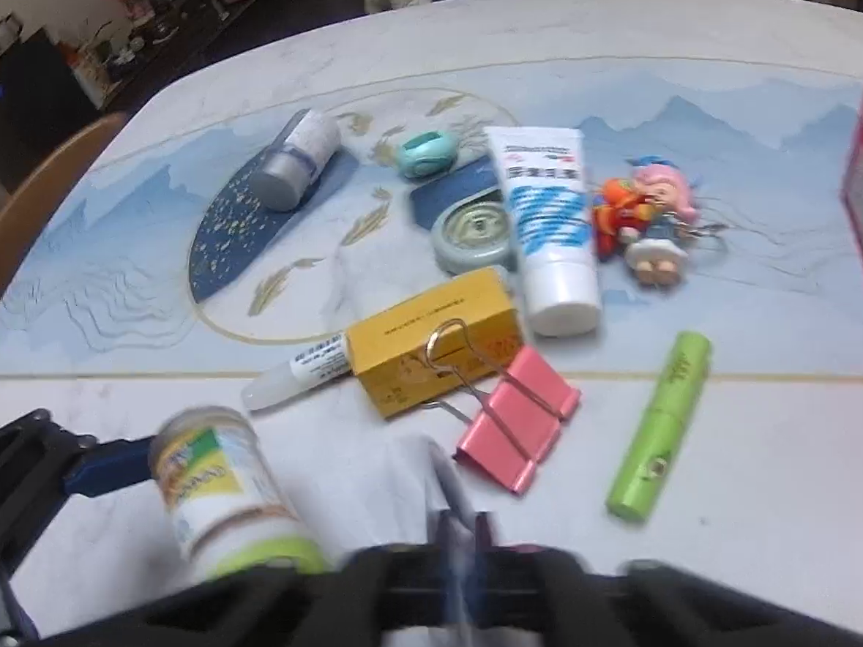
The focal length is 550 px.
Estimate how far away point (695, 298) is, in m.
0.238
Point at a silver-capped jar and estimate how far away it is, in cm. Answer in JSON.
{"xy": [296, 160], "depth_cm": 31.6}
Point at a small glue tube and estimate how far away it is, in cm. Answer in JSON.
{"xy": [300, 376], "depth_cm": 24.9}
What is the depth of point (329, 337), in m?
0.276
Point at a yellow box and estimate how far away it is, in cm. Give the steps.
Pixel: (444, 352)
Edges: (357, 377), (516, 309)
Apparent size = sqrt((516 - 357)^2 + (377 - 309)^2) = 173 px
True size: about 7.0 cm
Depth = focal length * true size / apparent size = 550 * 7.0 / 173 = 22.3 cm
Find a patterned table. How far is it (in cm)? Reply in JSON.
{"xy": [768, 482], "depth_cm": 19.1}
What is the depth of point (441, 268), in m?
0.281
